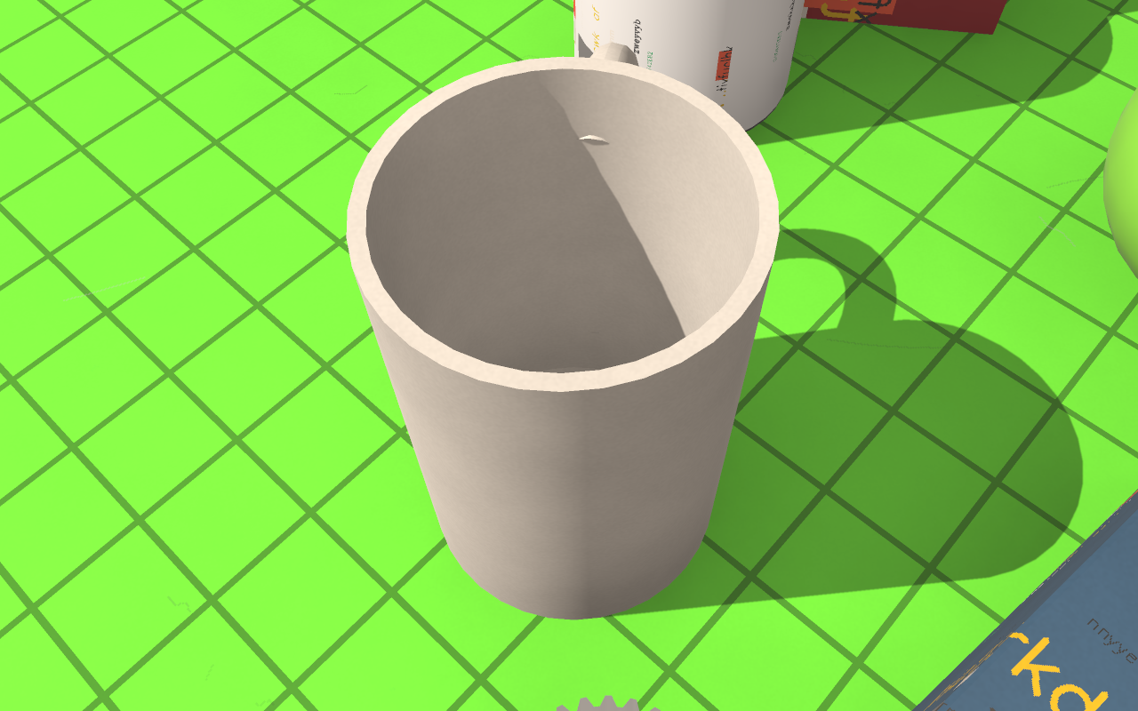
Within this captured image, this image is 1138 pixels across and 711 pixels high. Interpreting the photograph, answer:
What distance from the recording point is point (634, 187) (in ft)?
0.634

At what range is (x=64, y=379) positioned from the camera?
0.262 m

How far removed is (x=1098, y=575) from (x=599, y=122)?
108 mm

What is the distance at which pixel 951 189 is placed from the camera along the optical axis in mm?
289

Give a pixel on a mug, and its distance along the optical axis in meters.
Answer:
(565, 277), 0.223 meters

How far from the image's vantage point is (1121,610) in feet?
0.436

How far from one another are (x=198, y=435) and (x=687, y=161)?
147 mm

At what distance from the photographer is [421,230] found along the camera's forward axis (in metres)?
0.185

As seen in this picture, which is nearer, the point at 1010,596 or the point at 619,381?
the point at 619,381

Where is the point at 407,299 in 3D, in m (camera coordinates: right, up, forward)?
(-0.030, 0.010, 0.188)

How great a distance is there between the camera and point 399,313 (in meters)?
0.146

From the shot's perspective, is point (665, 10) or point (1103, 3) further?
point (1103, 3)

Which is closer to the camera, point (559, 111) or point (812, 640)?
point (559, 111)

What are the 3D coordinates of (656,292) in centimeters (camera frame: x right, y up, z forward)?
(1.9, 1.4, 21.7)

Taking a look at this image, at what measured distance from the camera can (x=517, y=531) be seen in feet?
0.607

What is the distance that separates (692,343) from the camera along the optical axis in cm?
14.2

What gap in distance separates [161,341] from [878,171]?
20.7cm

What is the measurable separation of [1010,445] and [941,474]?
0.020 m
